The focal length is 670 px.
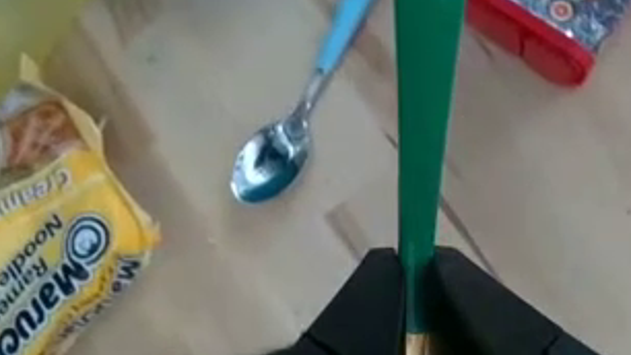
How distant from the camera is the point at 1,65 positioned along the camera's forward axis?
31.6 centimetres

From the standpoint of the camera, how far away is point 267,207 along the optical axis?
12.07 inches

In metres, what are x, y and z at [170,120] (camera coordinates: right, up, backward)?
(-0.068, 0.027, -0.324)

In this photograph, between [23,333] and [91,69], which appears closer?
[23,333]

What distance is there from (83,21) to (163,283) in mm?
137

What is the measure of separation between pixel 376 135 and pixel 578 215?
0.091 metres

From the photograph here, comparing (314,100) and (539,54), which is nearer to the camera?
(539,54)

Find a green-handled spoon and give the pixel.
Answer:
(423, 31)

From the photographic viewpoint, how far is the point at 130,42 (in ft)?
1.096

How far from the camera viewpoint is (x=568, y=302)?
0.264 m

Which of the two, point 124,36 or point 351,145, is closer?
point 351,145

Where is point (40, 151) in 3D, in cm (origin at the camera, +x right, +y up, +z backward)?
(-11.9, 1.1, -30.0)

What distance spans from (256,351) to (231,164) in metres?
0.085

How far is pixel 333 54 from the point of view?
29.5cm

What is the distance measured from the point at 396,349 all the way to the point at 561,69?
19.4 cm

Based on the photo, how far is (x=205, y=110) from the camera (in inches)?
12.57

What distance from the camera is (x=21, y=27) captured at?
314 millimetres

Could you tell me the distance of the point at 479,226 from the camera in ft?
0.908
